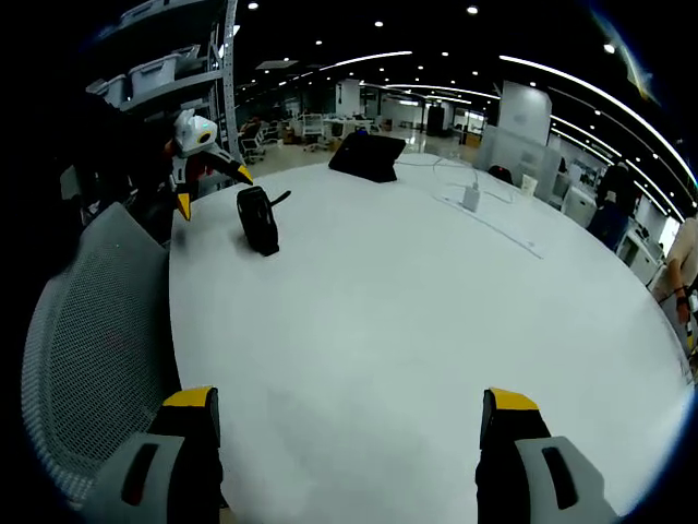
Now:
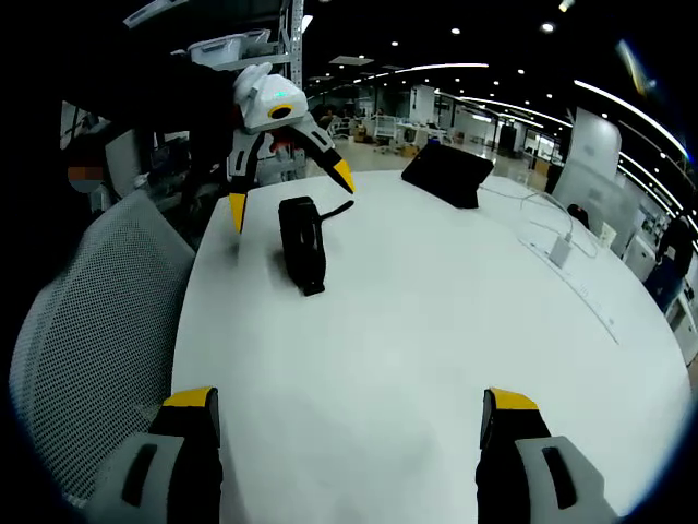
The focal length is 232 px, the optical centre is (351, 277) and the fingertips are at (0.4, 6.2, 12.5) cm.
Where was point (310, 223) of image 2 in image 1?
[263, 202]
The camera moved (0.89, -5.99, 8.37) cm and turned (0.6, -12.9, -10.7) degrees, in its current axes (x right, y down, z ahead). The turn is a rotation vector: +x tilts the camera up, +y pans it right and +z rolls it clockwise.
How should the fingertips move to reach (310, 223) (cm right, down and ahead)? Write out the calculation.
In image 1: (263, 202)
Lens distortion: too large to triangulate
Depth by eye ≈ 23.8 cm
Right of the camera ≈ -4.4 cm
Down from the camera ≈ -5.7 cm
From the fingertips = (right, down, depth) - fingertips = (-4.4, -5.7, 23.8) - (0.4, 6.2, 12.5) = (-4.8, -11.9, 11.3) cm
Would closing now pinch that exact spot? no
